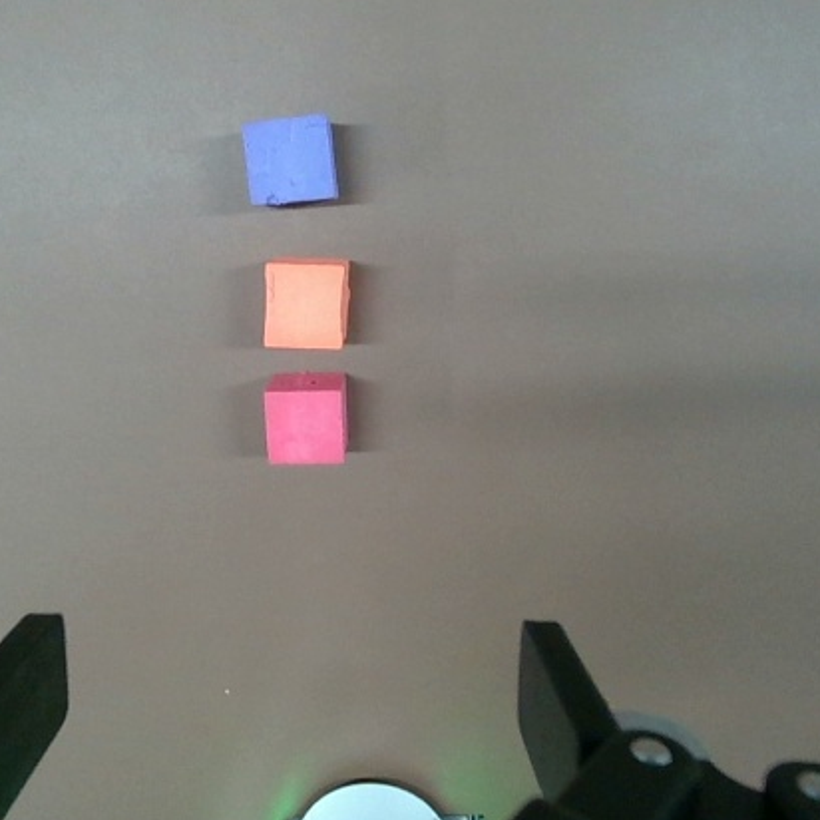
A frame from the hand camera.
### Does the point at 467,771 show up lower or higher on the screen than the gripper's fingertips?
Lower

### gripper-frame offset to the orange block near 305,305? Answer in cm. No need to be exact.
Left by 2 centimetres / up by 8 centimetres / forward by 42 centimetres

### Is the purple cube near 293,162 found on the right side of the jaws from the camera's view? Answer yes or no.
No

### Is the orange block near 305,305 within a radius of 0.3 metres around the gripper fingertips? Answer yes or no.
No

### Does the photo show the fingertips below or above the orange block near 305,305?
Below

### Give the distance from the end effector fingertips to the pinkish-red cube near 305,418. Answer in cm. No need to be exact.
44 centimetres

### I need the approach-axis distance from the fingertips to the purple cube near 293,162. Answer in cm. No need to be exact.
41 centimetres

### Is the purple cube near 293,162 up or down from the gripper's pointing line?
Up

